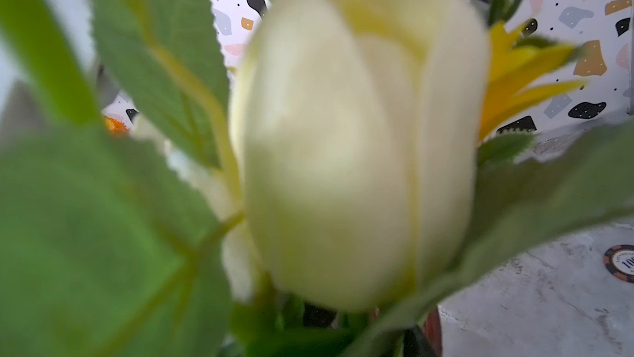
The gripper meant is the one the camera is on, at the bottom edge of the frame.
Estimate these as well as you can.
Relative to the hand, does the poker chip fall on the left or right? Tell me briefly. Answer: Right.
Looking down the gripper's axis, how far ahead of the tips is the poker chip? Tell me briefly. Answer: About 0.164 meters along the axis.
